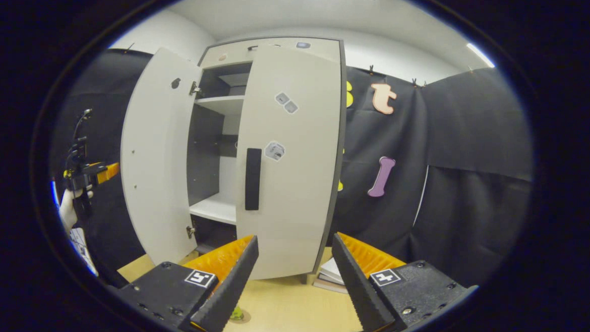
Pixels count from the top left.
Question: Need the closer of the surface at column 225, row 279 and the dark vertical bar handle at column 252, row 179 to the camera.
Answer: Closer: the surface at column 225, row 279

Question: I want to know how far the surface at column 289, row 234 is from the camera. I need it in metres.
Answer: It's about 0.415 m away.

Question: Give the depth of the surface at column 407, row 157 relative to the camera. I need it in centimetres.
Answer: Estimated at 90.2 cm.

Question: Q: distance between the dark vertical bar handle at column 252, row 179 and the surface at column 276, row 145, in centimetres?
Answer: Around 10.4 cm, point to point.

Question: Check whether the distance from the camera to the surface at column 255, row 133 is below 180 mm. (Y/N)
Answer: N

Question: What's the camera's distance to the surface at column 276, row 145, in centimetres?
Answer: Roughly 37.4 cm from the viewpoint.

